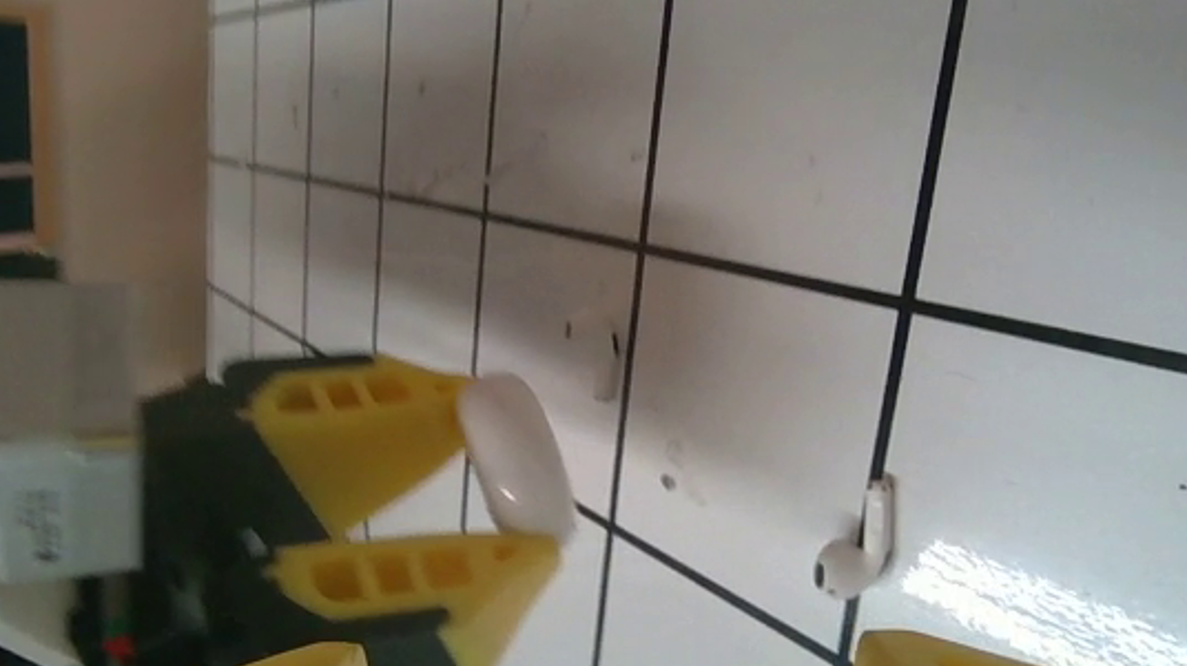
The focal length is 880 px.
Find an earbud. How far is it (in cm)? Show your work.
Pixel: (847, 569)
Opposite edges: (828, 592), (891, 509)
Span in the image = √((891 − 828)² + (592 − 509)²) = 104 px
Physical span ≈ 2.6 cm
Distance from the camera = focal length × physical span ÷ span in the image = 880 × 2.6 ÷ 104 = 22.0 cm
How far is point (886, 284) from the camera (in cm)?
22.1
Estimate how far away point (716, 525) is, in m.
0.273
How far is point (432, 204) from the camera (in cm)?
40.1
